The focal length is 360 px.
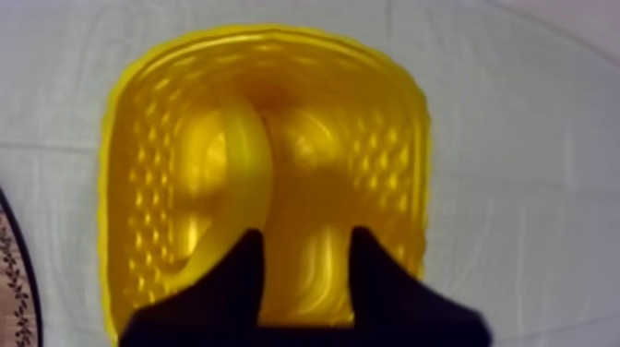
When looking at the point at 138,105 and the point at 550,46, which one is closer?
the point at 138,105

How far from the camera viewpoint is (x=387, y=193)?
0.231 meters

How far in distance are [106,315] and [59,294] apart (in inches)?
5.98

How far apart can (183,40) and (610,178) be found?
50.0cm

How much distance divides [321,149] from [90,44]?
0.222m

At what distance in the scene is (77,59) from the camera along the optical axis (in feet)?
0.816

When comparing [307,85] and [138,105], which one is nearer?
[138,105]

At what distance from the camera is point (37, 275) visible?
0.788 feet

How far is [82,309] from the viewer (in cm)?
24.9

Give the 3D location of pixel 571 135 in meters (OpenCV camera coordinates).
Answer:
(0.295, -0.047, 0.344)

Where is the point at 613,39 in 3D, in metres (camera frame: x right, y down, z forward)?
(0.397, -0.184, 0.340)

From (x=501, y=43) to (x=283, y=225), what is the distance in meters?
0.286

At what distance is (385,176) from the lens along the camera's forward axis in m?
0.231

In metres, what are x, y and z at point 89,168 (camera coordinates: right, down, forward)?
(-0.190, -0.005, 0.253)

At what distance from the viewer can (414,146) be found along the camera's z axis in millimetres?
205

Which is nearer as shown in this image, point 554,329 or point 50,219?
point 50,219

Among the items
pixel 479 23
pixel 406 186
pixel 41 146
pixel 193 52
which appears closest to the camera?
pixel 193 52

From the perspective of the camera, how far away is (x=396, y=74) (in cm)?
19.3

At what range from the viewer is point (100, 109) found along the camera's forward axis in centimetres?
25.4

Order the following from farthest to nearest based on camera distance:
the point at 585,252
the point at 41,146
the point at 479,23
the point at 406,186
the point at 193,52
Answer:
the point at 585,252, the point at 479,23, the point at 41,146, the point at 406,186, the point at 193,52

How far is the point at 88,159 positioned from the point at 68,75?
0.258ft

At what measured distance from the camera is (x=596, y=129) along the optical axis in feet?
1.165

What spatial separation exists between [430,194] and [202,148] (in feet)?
0.643
